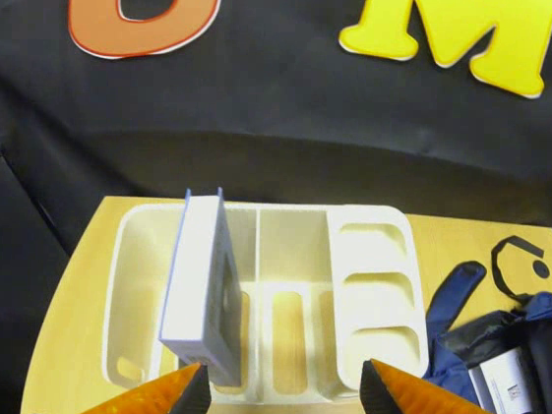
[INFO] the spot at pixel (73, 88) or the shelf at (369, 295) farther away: The spot at pixel (73, 88).
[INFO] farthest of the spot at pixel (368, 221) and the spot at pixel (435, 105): The spot at pixel (435, 105).
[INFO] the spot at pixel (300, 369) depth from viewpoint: 14.2 in.
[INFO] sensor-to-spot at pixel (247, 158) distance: 20.6 in.
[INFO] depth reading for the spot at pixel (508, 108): 14.9 in.
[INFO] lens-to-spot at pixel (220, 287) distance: 10.5 in.
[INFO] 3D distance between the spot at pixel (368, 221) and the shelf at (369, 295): 3.7 in.
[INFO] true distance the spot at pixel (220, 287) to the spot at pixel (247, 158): 12.2 in.
